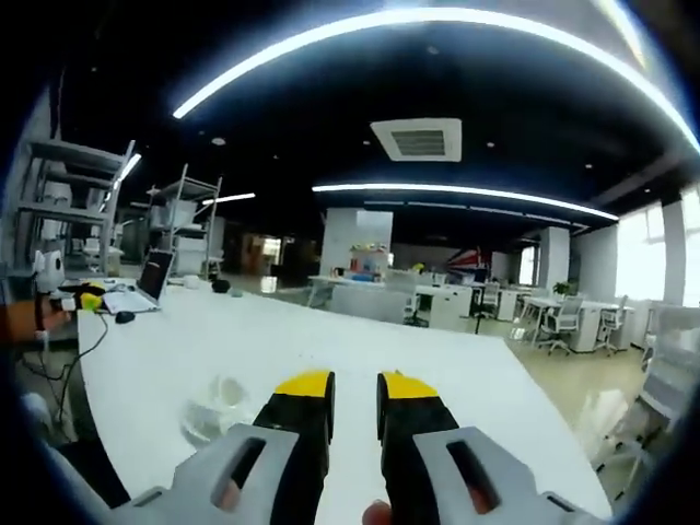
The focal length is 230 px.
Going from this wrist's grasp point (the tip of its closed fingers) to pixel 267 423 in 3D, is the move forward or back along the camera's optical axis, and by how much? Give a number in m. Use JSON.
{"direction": "back", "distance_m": 0.070}

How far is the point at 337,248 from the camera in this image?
4.988m

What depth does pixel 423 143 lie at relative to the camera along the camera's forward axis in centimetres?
231.1

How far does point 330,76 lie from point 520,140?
2162 millimetres

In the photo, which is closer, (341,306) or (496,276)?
(341,306)

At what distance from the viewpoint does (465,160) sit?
105.44 inches

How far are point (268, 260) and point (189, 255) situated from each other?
8.552ft

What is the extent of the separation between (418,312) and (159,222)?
13.583 feet

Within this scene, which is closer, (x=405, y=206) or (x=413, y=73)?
(x=413, y=73)

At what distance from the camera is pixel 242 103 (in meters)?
1.880

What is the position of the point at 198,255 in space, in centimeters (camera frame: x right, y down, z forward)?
(-195.7, -10.8, 241.5)

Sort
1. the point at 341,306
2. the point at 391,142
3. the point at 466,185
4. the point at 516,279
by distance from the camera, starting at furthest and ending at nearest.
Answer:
the point at 516,279 > the point at 466,185 > the point at 391,142 > the point at 341,306

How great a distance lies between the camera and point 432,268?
494.5cm

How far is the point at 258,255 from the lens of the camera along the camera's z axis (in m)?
4.914

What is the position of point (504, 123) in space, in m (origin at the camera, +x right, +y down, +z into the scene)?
(1.566, -1.476, 1.702)

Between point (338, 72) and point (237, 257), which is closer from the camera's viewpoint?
point (338, 72)

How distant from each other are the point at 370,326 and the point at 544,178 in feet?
11.465

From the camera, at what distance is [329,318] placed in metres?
1.089

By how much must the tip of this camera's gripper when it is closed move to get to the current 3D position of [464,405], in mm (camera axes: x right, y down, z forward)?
(230, 257, 272)

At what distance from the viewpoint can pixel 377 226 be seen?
4.391 meters

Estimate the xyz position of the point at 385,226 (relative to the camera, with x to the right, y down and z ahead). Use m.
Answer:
(0.583, -0.708, 4.359)

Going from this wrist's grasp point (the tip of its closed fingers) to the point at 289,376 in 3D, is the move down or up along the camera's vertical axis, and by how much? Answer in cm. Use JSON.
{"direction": "down", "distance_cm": 21.5}

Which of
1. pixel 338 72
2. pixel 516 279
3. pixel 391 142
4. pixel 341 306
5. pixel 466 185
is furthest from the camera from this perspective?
pixel 516 279

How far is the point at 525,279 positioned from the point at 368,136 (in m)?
4.863

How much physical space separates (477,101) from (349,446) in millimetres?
2499

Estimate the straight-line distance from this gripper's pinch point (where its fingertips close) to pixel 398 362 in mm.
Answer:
584

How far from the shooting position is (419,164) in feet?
10.087
